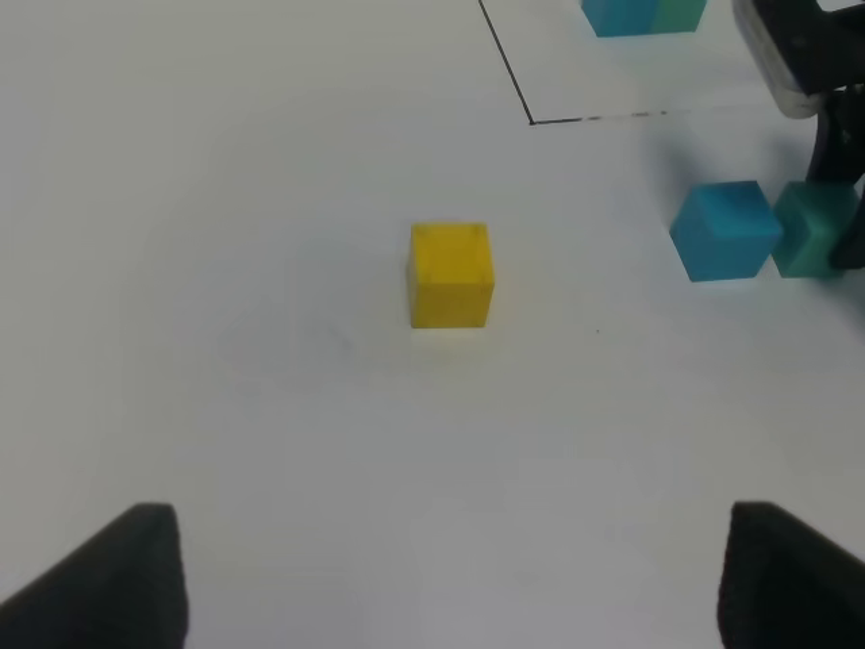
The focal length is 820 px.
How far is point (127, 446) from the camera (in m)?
0.387
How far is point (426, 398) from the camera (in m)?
0.415
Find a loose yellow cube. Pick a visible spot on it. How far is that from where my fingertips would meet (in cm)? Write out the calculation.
Where the fingertips would meet: pixel (462, 529), depth ≈ 12.4 cm
Loose yellow cube: pixel (452, 275), depth ≈ 41.2 cm
Forward = object depth − fingertip depth = 41.2 − 12.4 = 28.8 cm
Right of the fingertips ≈ 0.3 cm
Down from the fingertips ≈ -5.8 cm
Distance = √(forward² + right² + down²) = √(28.8² + 0.3² + (-5.8)²) = 29.4 cm
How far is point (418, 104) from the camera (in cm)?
55.2
